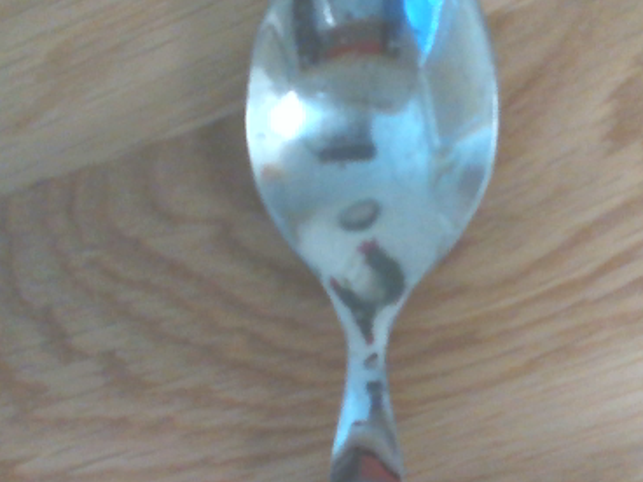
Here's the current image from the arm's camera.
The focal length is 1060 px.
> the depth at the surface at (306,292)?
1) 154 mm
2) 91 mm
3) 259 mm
1) 154 mm
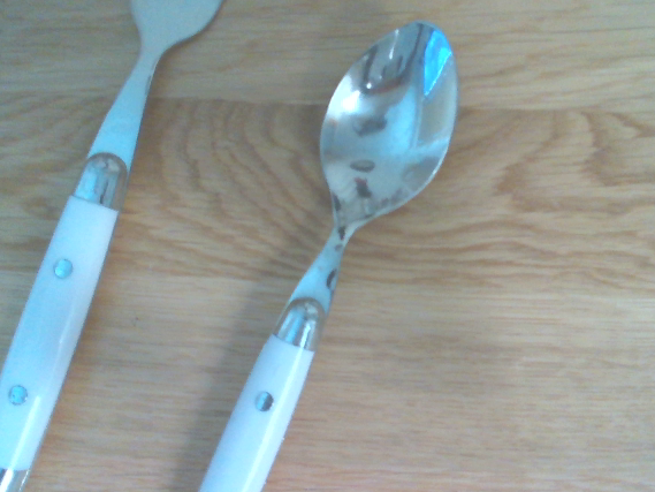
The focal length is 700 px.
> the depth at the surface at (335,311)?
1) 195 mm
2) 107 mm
1) 195 mm
